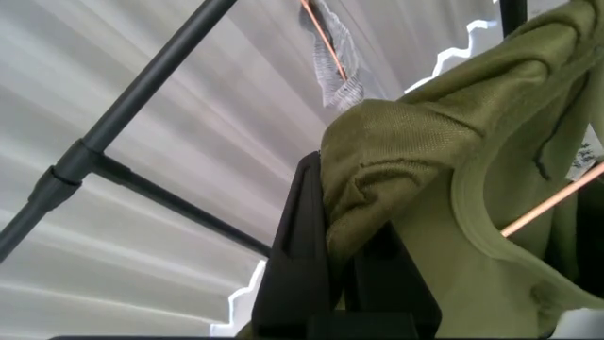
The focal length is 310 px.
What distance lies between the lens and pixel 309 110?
1.251 m

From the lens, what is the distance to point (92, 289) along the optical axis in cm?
104.6

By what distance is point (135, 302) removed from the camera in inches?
46.02

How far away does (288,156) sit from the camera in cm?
130.9

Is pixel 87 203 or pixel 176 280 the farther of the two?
pixel 176 280

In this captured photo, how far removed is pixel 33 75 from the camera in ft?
2.468

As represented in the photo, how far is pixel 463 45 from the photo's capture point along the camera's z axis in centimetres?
157.5

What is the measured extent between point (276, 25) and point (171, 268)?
977 millimetres

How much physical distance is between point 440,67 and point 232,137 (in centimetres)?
112.1

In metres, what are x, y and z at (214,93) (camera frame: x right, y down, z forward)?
(-0.267, -0.260, 1.005)

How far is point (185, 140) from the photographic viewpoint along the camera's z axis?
102.5cm

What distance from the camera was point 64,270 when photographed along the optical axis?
96.6 centimetres

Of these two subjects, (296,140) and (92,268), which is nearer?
(92,268)

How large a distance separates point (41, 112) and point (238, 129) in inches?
21.75

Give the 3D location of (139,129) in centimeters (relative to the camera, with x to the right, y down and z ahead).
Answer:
(-47.6, -12.9, 92.9)

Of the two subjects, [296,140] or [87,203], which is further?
[296,140]

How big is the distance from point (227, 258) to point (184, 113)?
0.670 m

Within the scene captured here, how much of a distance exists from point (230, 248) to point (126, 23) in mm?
905

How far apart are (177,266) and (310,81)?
2.930 feet

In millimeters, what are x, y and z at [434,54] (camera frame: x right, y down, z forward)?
(676, -577, 1482)

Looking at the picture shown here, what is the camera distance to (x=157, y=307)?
1.241 meters
